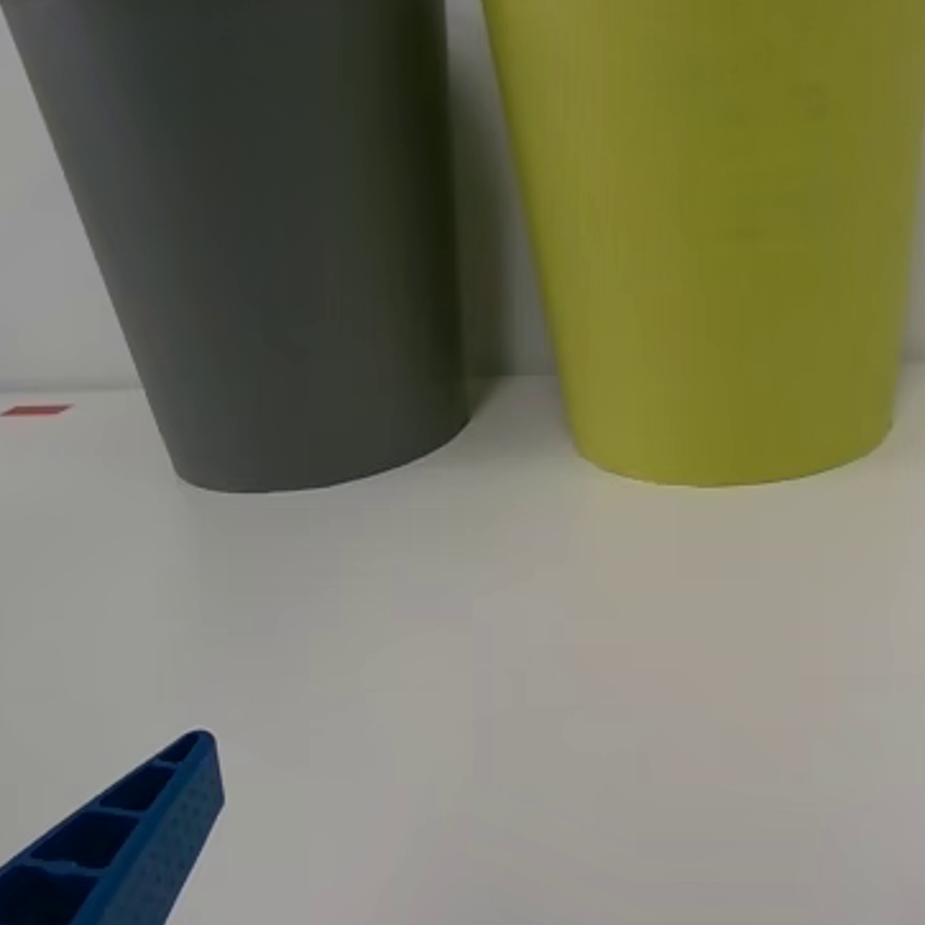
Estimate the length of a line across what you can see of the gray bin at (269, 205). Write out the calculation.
True size ~ 16.5 cm
Edges: (89, 229), (454, 212)
Apparent size = sqrt((454 - 89)**2 + (229 - 212)**2) = 365 px
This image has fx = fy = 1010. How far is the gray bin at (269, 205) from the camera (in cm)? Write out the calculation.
Depth = focal length * true size / apparent size = 1010 * 16.5 / 365 = 45.7 cm
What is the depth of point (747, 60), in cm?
35.9
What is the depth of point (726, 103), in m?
0.366
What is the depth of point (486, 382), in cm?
61.5
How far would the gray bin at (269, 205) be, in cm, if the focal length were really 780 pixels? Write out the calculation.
Depth = focal length * true size / apparent size = 780 * 16.5 / 365 = 35.3 cm
